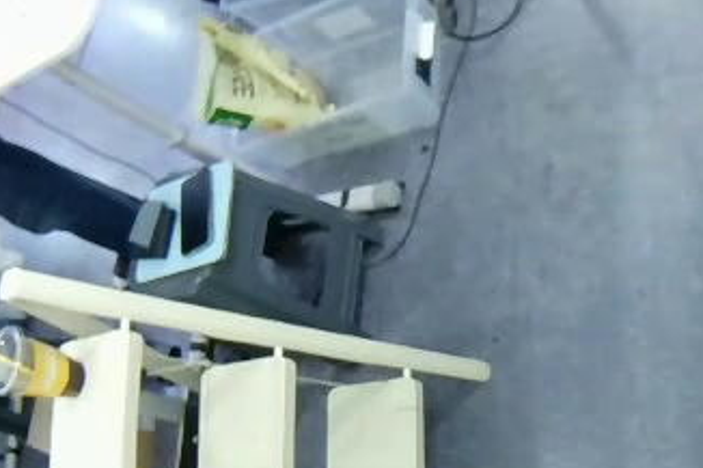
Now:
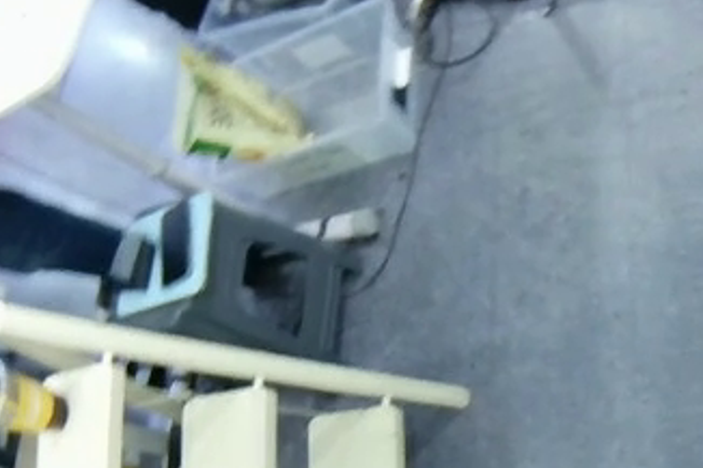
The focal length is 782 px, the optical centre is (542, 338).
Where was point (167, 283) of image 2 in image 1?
[186, 251]
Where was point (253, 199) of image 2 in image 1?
[274, 169]
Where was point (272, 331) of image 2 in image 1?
[292, 300]
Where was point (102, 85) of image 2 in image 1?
[122, 54]
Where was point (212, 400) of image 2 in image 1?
[231, 368]
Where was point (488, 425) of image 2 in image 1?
[508, 399]
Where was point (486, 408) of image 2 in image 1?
[507, 382]
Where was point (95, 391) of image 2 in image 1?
[112, 358]
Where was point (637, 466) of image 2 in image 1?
[656, 444]
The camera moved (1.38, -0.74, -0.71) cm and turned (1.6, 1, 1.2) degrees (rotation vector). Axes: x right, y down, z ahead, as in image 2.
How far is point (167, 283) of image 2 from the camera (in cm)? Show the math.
Same point in image 1: (186, 251)
Lens distortion: too large to triangulate
Depth by eye ≈ 137.8 cm
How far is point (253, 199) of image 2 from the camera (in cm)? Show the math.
Same point in image 1: (274, 169)
Lens distortion: too large to triangulate
Depth by eye ≈ 194.0 cm
